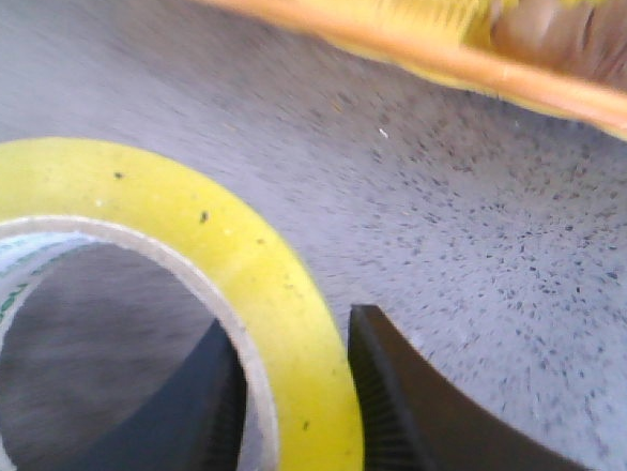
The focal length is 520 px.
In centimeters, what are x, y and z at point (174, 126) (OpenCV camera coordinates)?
(-7.8, -6.1, 29.4)

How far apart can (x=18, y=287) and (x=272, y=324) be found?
7.8 cm

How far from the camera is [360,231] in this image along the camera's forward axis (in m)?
0.257

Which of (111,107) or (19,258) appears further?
(111,107)

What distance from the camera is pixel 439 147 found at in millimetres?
252

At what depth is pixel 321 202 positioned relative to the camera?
26.5 centimetres

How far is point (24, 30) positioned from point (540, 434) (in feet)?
1.193

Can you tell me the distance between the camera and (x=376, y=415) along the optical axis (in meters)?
0.091

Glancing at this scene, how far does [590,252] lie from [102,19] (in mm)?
297

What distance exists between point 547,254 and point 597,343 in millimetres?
41

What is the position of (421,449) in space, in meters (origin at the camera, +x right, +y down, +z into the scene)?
(0.014, 0.027, 0.069)

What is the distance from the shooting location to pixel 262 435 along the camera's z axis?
0.096 metres

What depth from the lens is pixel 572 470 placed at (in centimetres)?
6.3

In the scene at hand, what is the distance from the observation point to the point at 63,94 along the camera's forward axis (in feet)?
1.031

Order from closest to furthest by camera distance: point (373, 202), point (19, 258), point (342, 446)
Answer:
point (342, 446), point (19, 258), point (373, 202)

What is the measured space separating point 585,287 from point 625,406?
0.159 feet

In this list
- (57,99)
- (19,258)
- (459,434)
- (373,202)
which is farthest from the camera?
(57,99)

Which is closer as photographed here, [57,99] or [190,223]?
[190,223]

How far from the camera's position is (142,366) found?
0.271m

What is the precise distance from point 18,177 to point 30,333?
225mm

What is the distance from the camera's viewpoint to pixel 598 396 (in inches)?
8.67

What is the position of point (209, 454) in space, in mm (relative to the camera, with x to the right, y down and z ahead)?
(-14, 30, 75)

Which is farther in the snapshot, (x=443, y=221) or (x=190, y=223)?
(x=443, y=221)
